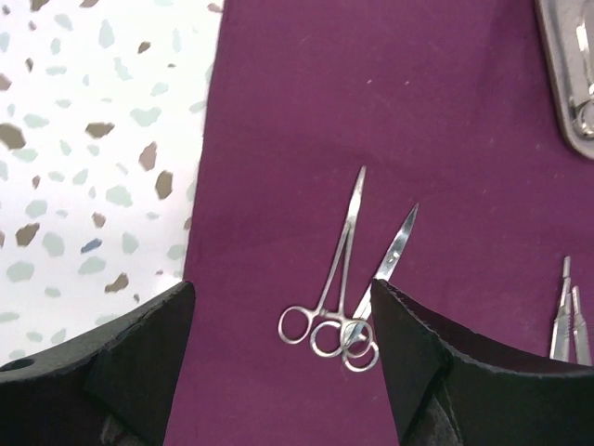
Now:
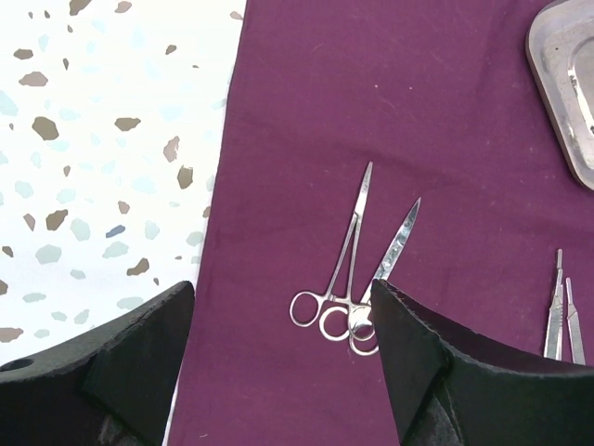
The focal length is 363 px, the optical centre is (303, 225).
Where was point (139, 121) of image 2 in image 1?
[113, 126]
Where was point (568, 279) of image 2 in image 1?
[576, 287]
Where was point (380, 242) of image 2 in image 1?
[374, 253]
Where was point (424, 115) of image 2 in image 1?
[421, 115]
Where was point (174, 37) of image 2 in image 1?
[148, 33]
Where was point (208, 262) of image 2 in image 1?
[190, 277]
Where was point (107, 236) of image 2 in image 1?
[82, 251]
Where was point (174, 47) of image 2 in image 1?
[148, 45]
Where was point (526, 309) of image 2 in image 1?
[530, 321]
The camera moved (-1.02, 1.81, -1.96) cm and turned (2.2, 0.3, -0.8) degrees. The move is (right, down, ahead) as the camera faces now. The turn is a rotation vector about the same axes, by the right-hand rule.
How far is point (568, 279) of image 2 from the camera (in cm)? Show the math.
Same point in image 1: (576, 287)
Lens distortion: small
With the camera's turn undone = (576, 287) rotated by (-2.2, -0.3, 0.8) degrees = (574, 305)
Parallax in y = 305 - 279 = 26 px
Pixels from centre = 305 - 225 = 80 px
Depth = (focal length * move down - pixels from centre * move ahead) / parallax = (363 * 1.81 - 80 * (-1.96)) / 26 = (657.03 - (-156.8)) / 26 = 813.83 / 26 = 31.3 cm
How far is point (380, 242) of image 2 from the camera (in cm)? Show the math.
Same point in image 1: (374, 253)
Lens distortion: small
With the camera's turn undone = (374, 253) rotated by (-2.2, -0.3, 0.8) degrees = (372, 268)
Parallax in y = 268 - 242 = 26 px
Pixels from centre = 268 - 225 = 43 px
Depth = (focal length * move down - pixels from centre * move ahead) / parallax = (363 * 1.81 - 43 * (-1.96)) / 26 = (657.03 - (-84.28)) / 26 = 741.31 / 26 = 28.5 cm
